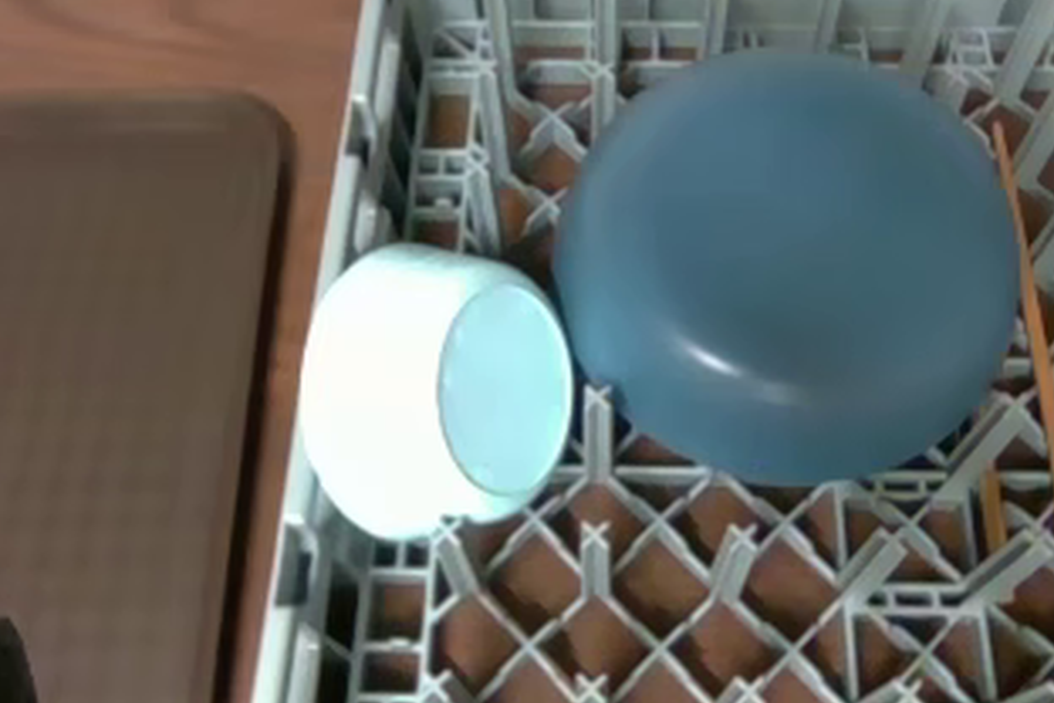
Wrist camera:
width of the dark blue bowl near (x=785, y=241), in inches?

7 in

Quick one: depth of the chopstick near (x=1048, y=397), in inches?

19 in

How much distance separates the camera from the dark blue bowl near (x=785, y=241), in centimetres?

43 cm

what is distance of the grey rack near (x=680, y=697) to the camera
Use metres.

0.45 m

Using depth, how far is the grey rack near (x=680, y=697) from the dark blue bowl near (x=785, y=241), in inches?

8 in

